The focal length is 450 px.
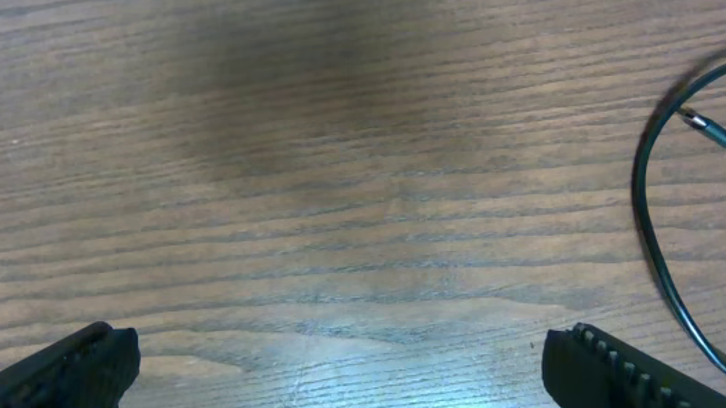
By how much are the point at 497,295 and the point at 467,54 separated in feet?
0.396

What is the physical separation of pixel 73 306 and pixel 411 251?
17.3 centimetres

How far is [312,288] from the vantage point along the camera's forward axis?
222 millimetres

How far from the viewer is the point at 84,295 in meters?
0.221

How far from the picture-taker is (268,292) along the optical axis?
0.727 ft

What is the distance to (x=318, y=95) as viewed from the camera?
0.224 metres

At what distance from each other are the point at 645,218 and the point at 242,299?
0.201 metres

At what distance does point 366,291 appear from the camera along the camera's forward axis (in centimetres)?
22.2

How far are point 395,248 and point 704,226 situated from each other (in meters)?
0.151

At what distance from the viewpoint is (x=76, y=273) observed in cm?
22.1

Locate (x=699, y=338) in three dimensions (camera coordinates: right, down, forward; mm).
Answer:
(159, 64, 219)

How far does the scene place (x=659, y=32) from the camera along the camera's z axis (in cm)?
22.6

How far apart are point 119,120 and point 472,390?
8.77 inches

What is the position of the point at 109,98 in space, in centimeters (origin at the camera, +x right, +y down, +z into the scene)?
(-13.1, -5.5, 22.4)

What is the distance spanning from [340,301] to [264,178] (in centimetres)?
7.2

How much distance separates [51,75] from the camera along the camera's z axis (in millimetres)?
224

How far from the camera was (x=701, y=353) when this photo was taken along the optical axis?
22.3cm

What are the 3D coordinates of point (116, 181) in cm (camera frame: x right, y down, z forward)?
(-12.6, -1.2, 22.3)
